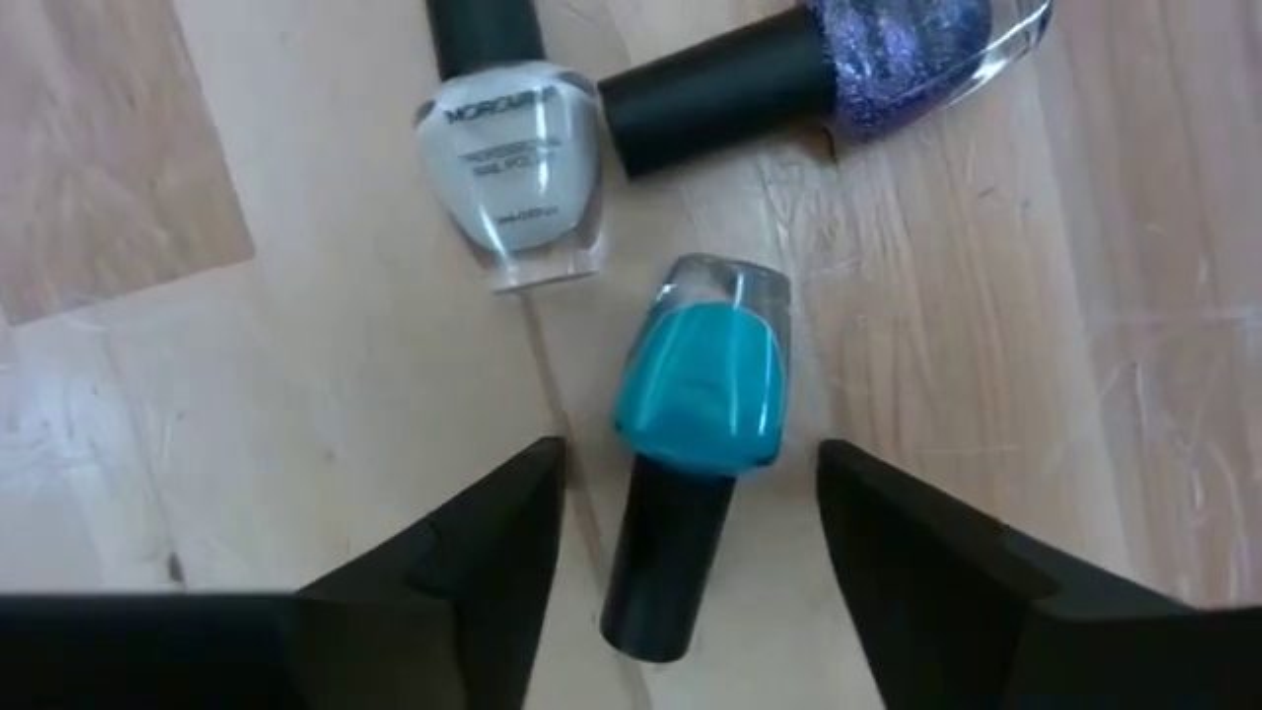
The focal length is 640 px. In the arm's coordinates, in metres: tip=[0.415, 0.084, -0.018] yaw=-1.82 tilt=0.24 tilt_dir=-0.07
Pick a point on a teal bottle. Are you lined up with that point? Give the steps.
Teal bottle: pixel (695, 419)
Spot straight below the gripper: (691, 465)
Gap right in the image: about 0.000 m
Gap up in the image: about 0.013 m
Image right, in the arm's axes = (cos(yaw), sin(yaw)) = (cos(-1.82), sin(-1.82)) = (-0.247, -0.969)
Image up, in the arm's axes = (-sin(yaw), cos(yaw)) = (0.969, -0.247)
Move = gap right * image right + gap up * image up = 0.000 * (-0.247, -0.969) + 0.013 * (0.969, -0.247) = (0.013, -0.003) m
Target = tip + move = (0.415, 0.084) + (0.013, -0.003) = (0.428, 0.081) m
Distance to move = sqrt(0.013^2 + (-0.003)^2) = 0.013 m
Lined up (within 0.02 m)? 0.013 < 0.02, so yes
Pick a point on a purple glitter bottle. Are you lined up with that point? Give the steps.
Purple glitter bottle: pixel (898, 48)
Spot straight below the gripper: (691, 465)
Gap right in the image: about 0.026 m
Gap up in the image: about 0.062 m
Image right, in the arm's axes = (cos(yaw), sin(yaw)) = (cos(-1.82), sin(-1.82)) = (-0.247, -0.969)
Image up, in the arm's axes = (-sin(yaw), cos(yaw)) = (0.969, -0.247)
Move = gap right * image right + gap up * image up = 0.026 * (-0.247, -0.969) + 0.062 * (0.969, -0.247) = (0.054, -0.041) m
Target = tip + move = (0.415, 0.084) + (0.054, -0.041) = (0.469, 0.043) m
Distance to move = sqrt(0.054^2 + (-0.041)^2) = 0.068 m
Lined up (within 0.02 m)? 0.068 >= 0.02, so no
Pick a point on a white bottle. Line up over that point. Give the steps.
White bottle: pixel (509, 168)
Spot straight below the gripper: (691, 465)
Gap right in the image: about -0.025 m
Gap up in the image: about 0.046 m
Image right, in the arm's axes = (cos(yaw), sin(yaw)) = (cos(-1.82), sin(-1.82)) = (-0.247, -0.969)
Image up, in the arm's axes = (-sin(yaw), cos(yaw)) = (0.969, -0.247)
Move = gap right * image right + gap up * image up = -0.025 * (-0.247, -0.969) + 0.046 * (0.969, -0.247) = (0.051, 0.013) m
Target = tip + move = (0.415, 0.084) + (0.051, 0.013) = (0.466, 0.097) m
Distance to move = sqrt(0.051^2 + 0.013^2) = 0.053 m
Lined up before the move (within 0.02 m)? 0.053 >= 0.02, so no
